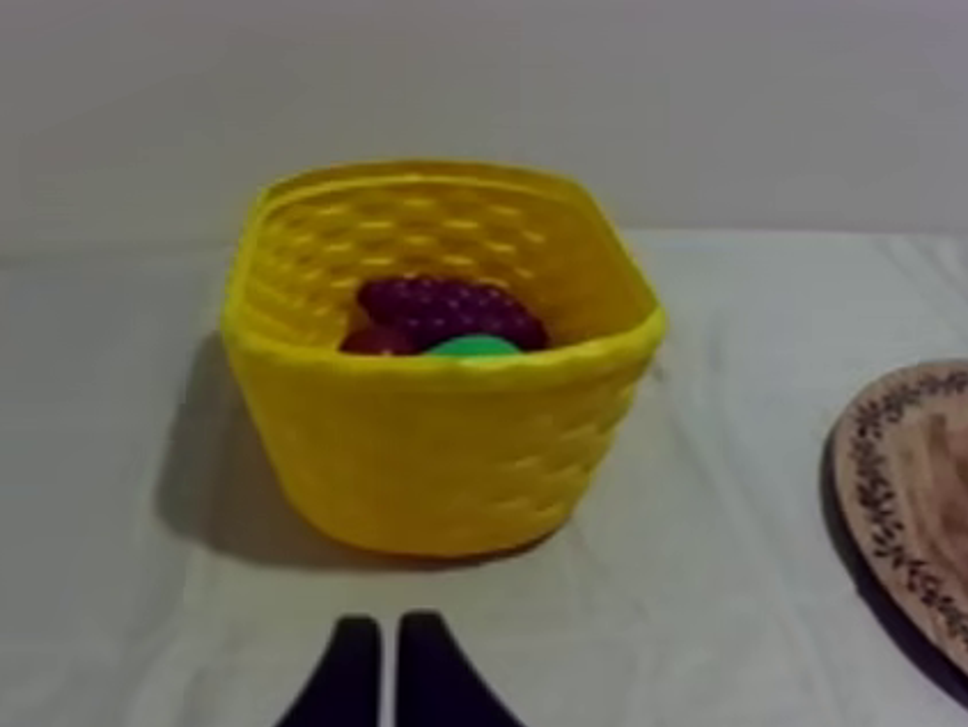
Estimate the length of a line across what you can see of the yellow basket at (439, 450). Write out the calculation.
True span ~ 16.6 cm
Edges: (228, 350), (643, 367)
Apparent span = sqrt((643 - 228)**2 + (367 - 350)**2) = 415 px
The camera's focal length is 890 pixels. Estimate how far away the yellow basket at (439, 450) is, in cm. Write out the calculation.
Distance from the camera = focal length * true span / apparent span = 890 * 16.6 / 415 = 35.6 cm
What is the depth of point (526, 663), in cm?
34.9
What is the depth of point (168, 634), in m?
0.369
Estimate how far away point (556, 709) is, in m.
0.328
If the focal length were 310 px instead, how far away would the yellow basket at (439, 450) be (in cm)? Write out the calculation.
Distance from the camera = focal length * true span / apparent span = 310 * 16.6 / 415 = 12.4 cm
